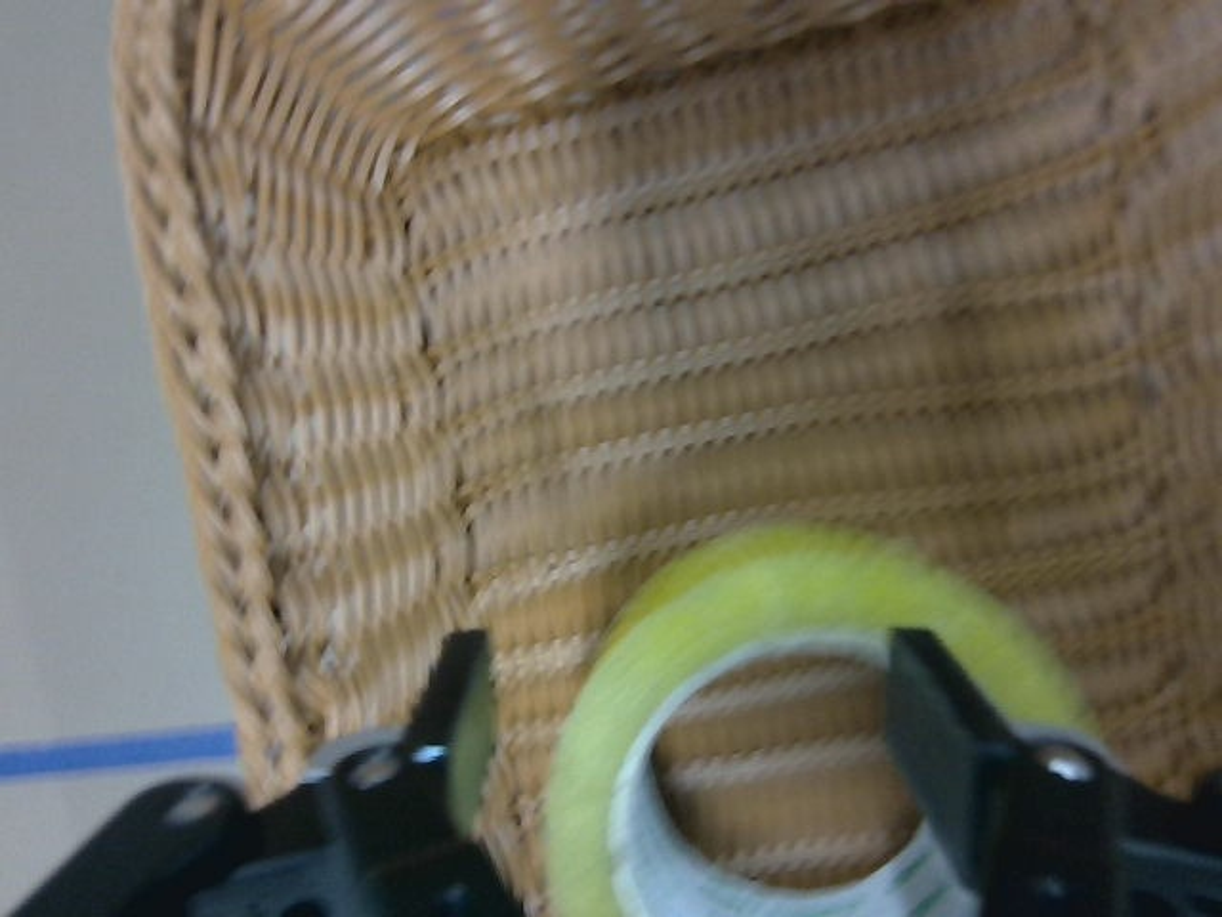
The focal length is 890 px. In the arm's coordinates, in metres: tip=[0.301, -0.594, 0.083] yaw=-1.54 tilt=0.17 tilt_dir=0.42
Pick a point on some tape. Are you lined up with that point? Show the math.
Tape: pixel (764, 593)
Going straight down, the gripper lands at: (691, 663)
Gap right in the image: about 0.013 m
Gap up in the image: about 0.013 m
Image right, in the arm's axes = (cos(yaw), sin(yaw)) = (cos(-1.54), sin(-1.54)) = (0.031, -1.000)
Image up, in the arm's axes = (-sin(yaw), cos(yaw)) = (1.000, 0.031)
Move = gap right * image right + gap up * image up = 0.013 * (0.031, -1.000) + 0.013 * (1.000, 0.031) = (0.013, -0.013) m
Target = tip + move = (0.301, -0.594) + (0.013, -0.013) = (0.314, -0.607) m
Length of the move = sqrt(0.013^2 + (-0.013)^2) = 0.018 m
Lined up (within 0.02 m)? 0.018 < 0.02, so yes
